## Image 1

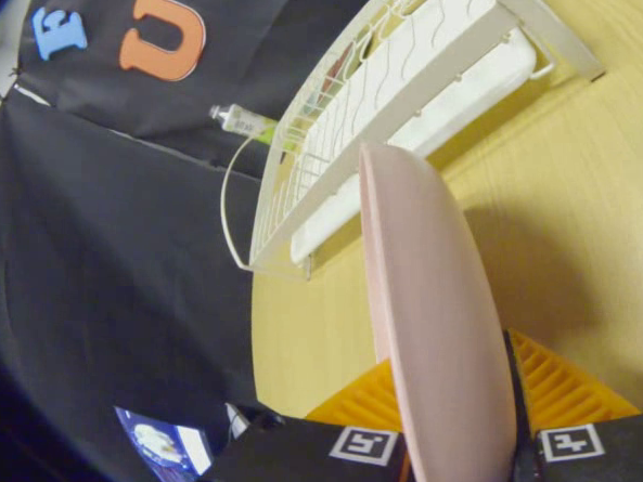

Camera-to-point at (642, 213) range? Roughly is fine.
11 cm
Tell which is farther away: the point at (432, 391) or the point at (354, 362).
the point at (354, 362)
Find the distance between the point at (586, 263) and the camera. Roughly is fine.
14 cm
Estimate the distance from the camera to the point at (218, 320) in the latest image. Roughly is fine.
112 cm
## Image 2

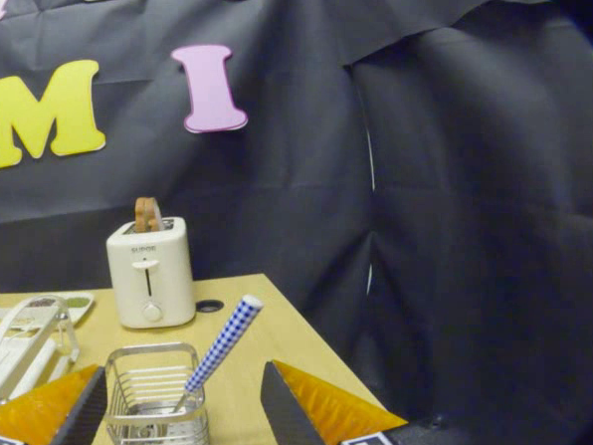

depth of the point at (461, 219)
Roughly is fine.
63 cm
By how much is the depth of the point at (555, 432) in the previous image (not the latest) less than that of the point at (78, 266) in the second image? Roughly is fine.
59 cm
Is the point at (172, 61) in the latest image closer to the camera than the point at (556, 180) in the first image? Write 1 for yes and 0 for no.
0
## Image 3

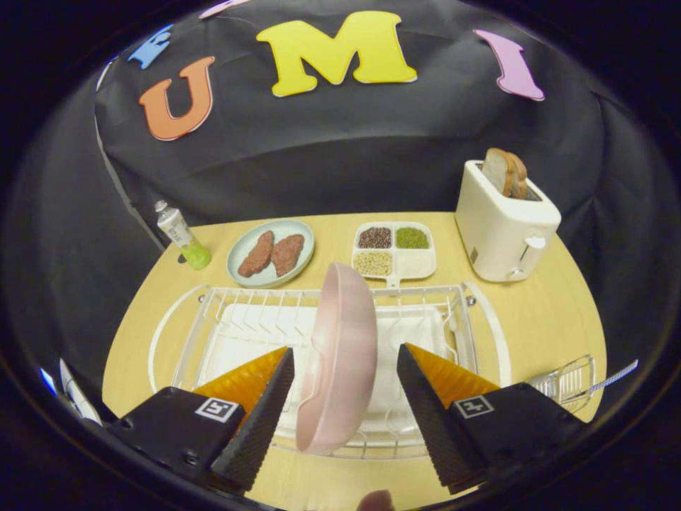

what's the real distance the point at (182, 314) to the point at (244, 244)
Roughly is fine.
25 cm
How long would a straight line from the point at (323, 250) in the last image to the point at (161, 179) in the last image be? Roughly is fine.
65 cm
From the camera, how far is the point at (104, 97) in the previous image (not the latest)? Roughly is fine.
65 cm
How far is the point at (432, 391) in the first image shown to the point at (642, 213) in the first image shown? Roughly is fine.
13 cm
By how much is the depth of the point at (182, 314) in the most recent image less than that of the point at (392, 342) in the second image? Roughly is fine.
43 cm
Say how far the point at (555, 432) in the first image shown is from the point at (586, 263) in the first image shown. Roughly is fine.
12 cm
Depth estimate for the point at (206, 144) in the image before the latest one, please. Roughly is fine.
77 cm
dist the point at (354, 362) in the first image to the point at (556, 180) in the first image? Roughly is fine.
28 cm
